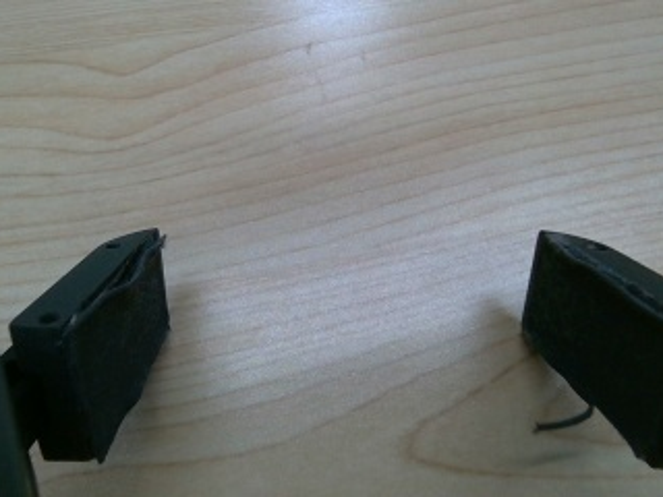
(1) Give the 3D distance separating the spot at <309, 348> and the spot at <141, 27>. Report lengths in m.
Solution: Roughly 0.126 m.
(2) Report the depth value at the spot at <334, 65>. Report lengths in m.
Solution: 0.149 m.
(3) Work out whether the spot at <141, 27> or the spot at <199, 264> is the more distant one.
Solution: The spot at <141, 27>, by depth.
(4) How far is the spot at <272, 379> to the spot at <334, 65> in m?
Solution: Roughly 0.102 m in a straight line.
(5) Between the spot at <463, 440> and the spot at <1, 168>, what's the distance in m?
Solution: Straight line: 0.154 m.
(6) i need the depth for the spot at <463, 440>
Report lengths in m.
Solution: Somewhere near 0.112 m.
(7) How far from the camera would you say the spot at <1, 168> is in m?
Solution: It's 0.131 m away.
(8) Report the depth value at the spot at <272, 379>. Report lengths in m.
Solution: Maybe 0.114 m.
